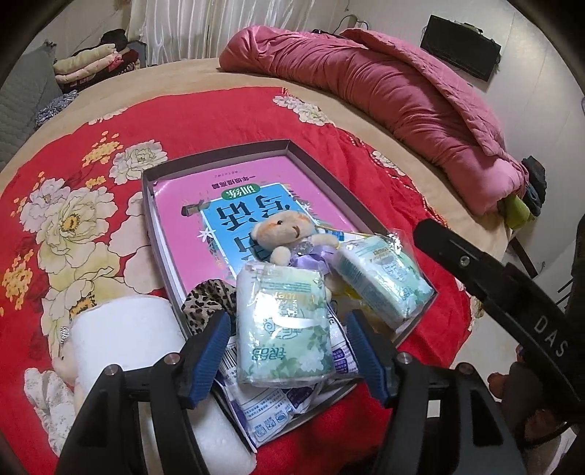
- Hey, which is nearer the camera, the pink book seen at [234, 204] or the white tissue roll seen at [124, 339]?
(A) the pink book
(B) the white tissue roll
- B
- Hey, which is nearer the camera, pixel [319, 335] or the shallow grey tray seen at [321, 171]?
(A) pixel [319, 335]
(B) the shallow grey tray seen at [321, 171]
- A
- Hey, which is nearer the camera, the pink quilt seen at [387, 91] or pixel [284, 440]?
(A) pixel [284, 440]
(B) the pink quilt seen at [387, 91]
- A
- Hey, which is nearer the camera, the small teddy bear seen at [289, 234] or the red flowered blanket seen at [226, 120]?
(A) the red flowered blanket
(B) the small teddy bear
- B
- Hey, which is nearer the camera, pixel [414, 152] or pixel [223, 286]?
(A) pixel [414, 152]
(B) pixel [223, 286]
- B
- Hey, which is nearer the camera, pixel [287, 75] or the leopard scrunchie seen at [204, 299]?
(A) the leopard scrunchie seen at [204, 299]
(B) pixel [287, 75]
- A
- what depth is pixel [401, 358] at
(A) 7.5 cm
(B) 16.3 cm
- A
